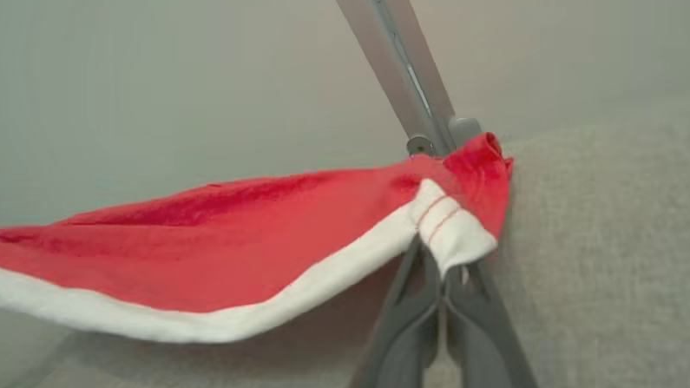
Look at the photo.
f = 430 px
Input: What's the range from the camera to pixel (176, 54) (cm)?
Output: 51.0 cm
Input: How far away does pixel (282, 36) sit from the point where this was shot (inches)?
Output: 18.5 in
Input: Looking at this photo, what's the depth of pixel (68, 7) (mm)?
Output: 513 mm
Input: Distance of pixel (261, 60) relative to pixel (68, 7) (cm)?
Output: 21.5 cm
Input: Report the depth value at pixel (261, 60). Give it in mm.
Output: 491 mm
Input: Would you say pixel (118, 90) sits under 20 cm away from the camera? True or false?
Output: false
